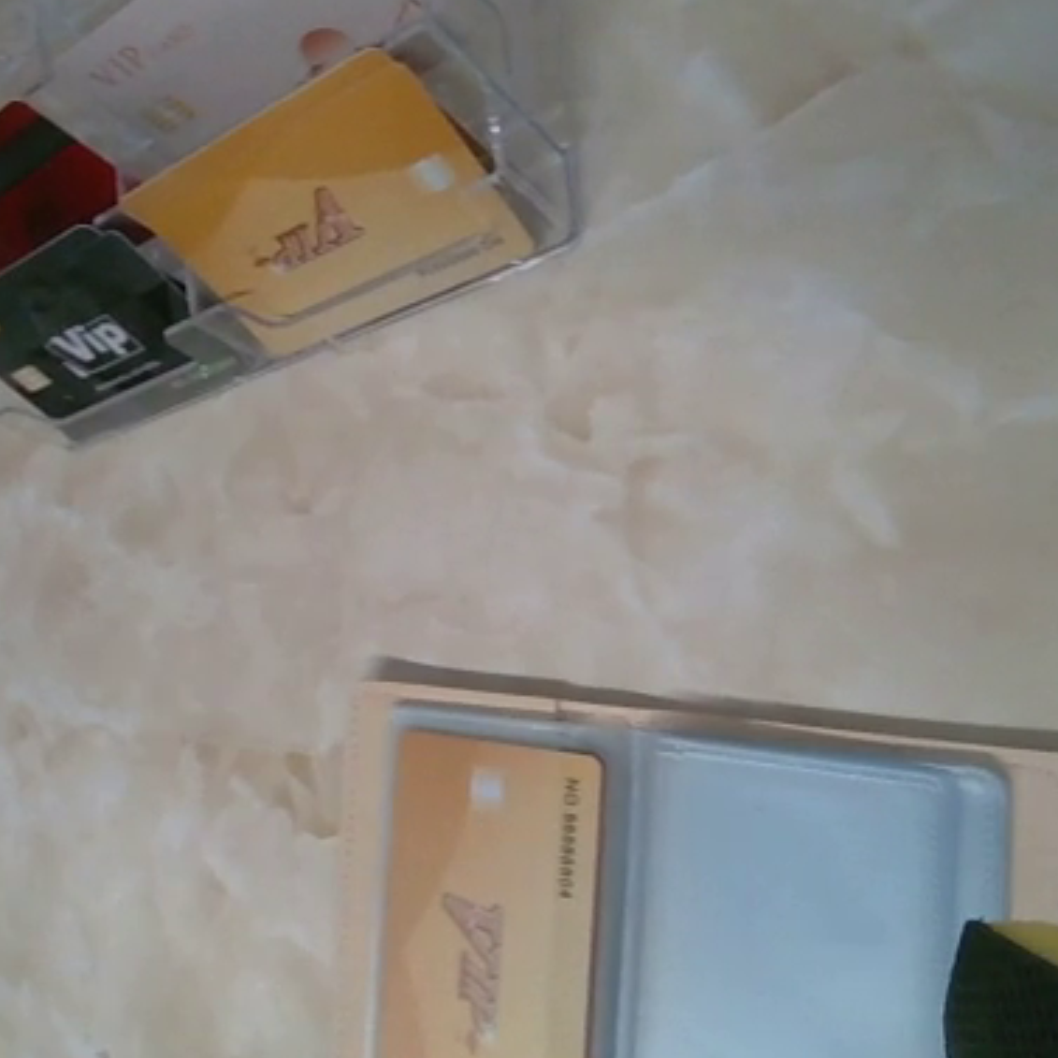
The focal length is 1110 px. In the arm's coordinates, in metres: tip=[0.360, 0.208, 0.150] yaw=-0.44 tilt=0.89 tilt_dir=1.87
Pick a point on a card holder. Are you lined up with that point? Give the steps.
Card holder: at (832, 944)
Spot straight below the gripper: (891, 852)
Offset right in the image ≈ -0.011 m
Offset up in the image ≈ -0.016 m
Image right, in the arm's axes = (cos(yaw), sin(yaw)) = (cos(-0.44), sin(-0.44)) = (0.905, -0.426)
Image up, in the arm's axes = (-sin(yaw), cos(yaw)) = (0.426, 0.905)
Move = offset right × image right + offset up × image up = -0.011 × (0.905, -0.426) + (-0.016) × (0.426, 0.905) = (-0.017, -0.010) m
New position = tip + move = (0.360, 0.208) + (-0.017, -0.010) = (0.343, 0.198) m
Length of the move = √((-0.017)² + (-0.010)²) = 0.01972 m
Lined up (within 0.02 m)? 0.01972 < 0.02, so yes
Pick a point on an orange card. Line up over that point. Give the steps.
Orange card: at (481, 958)
Spot straight below the gripper: (891, 852)
Offset right in the image ≈ -0.087 m
Offset up in the image ≈ -0.028 m
Image right, in the arm's axes = (cos(yaw), sin(yaw)) = (cos(-0.44), sin(-0.44)) = (0.905, -0.426)
Image up, in the arm's axes = (-sin(yaw), cos(yaw)) = (0.426, 0.905)
Move = offset right × image right + offset up × image up = -0.087 × (0.905, -0.426) + (-0.028) × (0.426, 0.905) = (-0.091, 0.012) m
New position = tip + move = (0.360, 0.208) + (-0.091, 0.012) = (0.269, 0.220) m
Length of the move = √((-0.091)² + 0.012²) = 0.092 m
Lined up before moving (within 0.02 m)? 0.092 ≥ 0.02, so no
